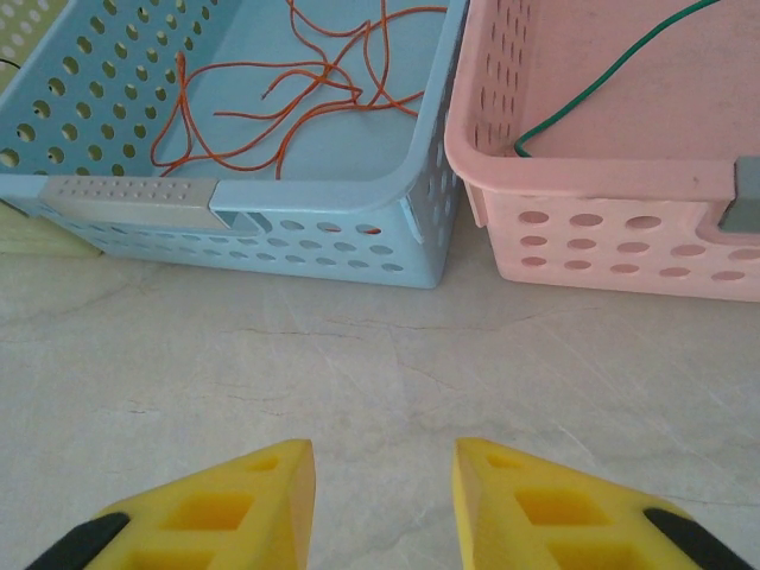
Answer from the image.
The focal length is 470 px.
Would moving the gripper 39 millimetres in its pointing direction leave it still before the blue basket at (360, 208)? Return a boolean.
true

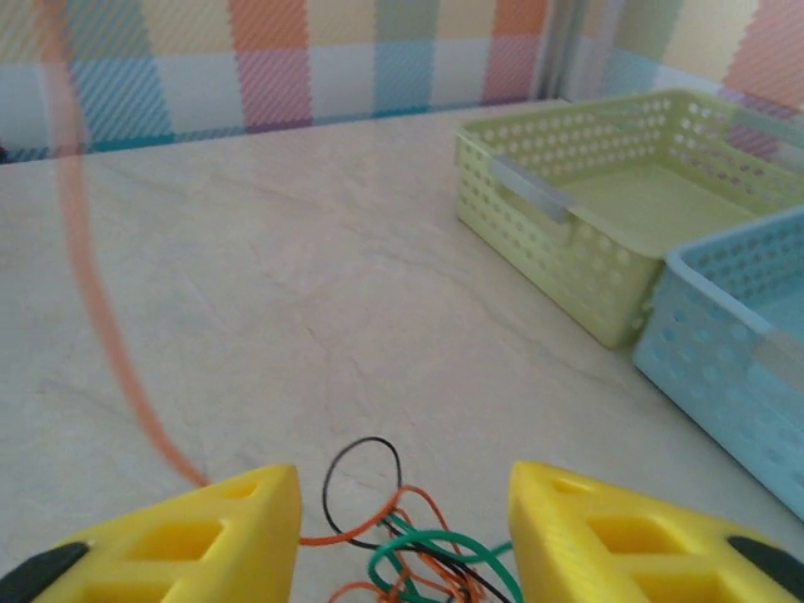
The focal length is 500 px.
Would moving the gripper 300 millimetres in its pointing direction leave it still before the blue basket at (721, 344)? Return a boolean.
false

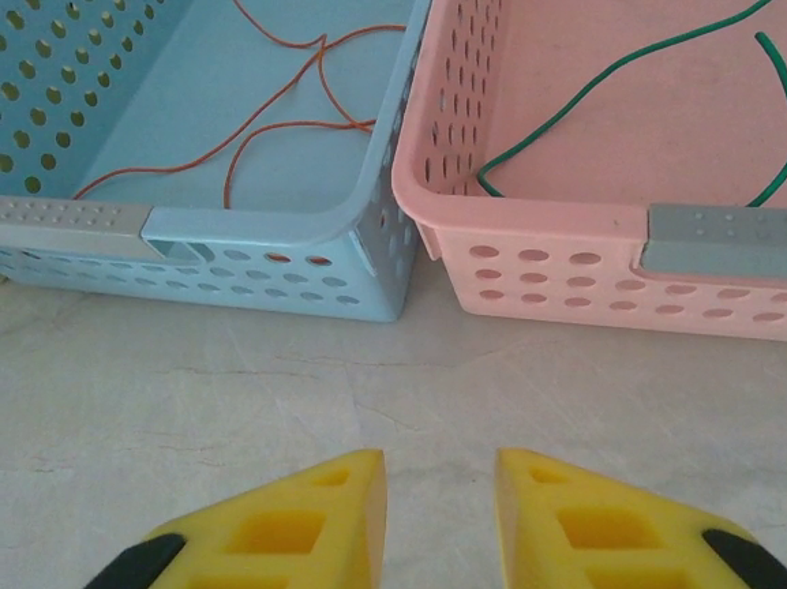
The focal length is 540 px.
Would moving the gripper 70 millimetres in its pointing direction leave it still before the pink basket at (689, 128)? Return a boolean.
true

